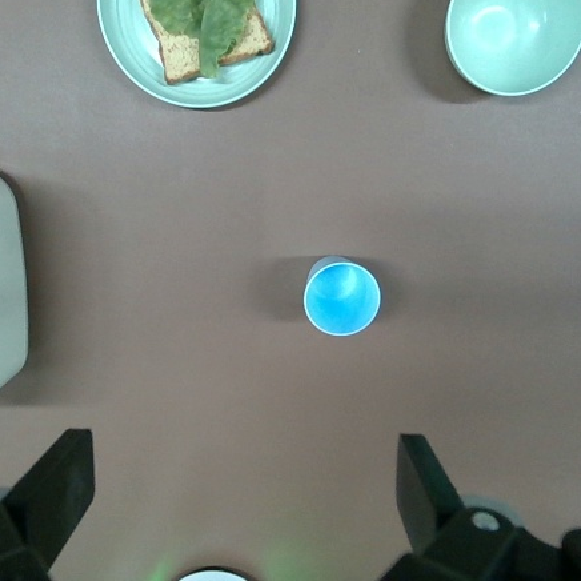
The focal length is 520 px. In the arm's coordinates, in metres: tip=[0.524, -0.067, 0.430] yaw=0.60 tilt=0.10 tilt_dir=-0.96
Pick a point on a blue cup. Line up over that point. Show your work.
Blue cup: at (341, 293)
Where the gripper would land: (268, 249)
Error right in the picture ≈ 0.081 m
Error up in the picture ≈ -0.050 m
Picture right, in the arm's axes = (cos(yaw), sin(yaw)) = (cos(0.60), sin(0.60)) = (0.825, 0.565)
Picture up, in the arm's axes = (-sin(yaw), cos(yaw)) = (-0.565, 0.825)
Move = error right × picture right + error up × picture up = 0.081 × (0.825, 0.565) + (-0.050) × (-0.565, 0.825) = (0.095, 0.005) m
Target = tip + move = (0.524, -0.067) + (0.095, 0.005) = (0.619, -0.062) m
Distance to move = √(0.095² + 0.005²) = 0.095 m
Lined up before moving (within 0.02 m)? 0.095 ≥ 0.02, so no
